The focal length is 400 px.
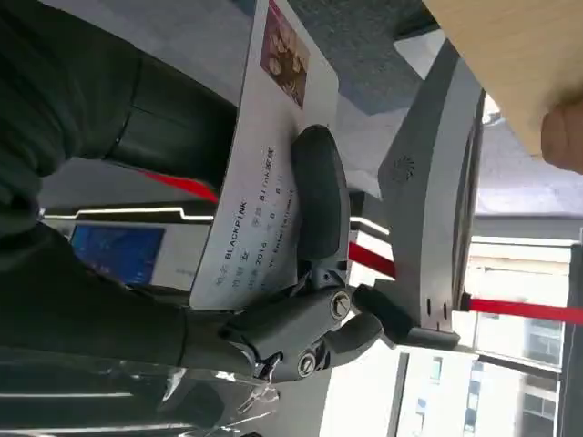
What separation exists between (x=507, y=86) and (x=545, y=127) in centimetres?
5.5

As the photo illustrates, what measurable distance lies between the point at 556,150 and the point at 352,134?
2.013 metres

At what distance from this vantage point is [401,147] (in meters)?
1.288

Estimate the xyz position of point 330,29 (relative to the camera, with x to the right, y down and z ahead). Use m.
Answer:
(0.147, -0.709, 1.470)

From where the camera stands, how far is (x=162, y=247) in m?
5.117

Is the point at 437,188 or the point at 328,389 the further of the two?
the point at 328,389

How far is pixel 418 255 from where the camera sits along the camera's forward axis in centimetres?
112.0

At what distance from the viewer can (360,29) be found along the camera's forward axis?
1430 millimetres

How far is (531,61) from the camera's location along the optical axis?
318 mm

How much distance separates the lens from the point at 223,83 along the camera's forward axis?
2080 millimetres

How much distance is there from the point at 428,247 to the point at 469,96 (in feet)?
1.883

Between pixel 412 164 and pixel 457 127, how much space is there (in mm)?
224

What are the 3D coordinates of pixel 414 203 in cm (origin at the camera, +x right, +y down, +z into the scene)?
(37.5, -4.6, 118.4)

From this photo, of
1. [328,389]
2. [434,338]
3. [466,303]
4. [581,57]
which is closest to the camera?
[581,57]

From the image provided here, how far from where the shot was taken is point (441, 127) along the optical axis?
1.219 m

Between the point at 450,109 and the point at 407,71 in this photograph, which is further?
the point at 407,71

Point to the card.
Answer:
(259, 173)

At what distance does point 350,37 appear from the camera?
1489 millimetres
